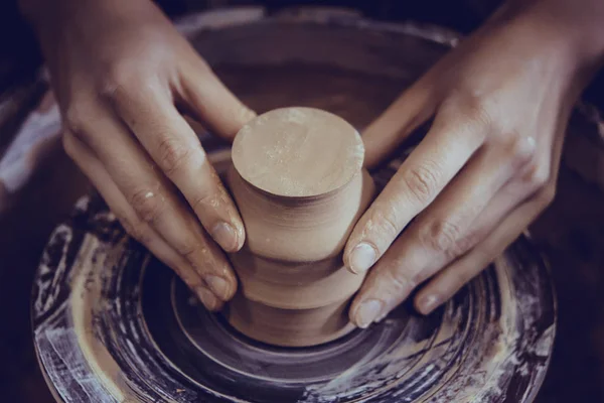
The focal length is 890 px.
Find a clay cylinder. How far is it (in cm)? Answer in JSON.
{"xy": [296, 225], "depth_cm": 40.0}
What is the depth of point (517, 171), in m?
0.444
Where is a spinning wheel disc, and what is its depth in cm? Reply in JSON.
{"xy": [213, 362], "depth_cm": 44.6}
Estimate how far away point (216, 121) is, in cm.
44.9
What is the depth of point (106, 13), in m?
0.484
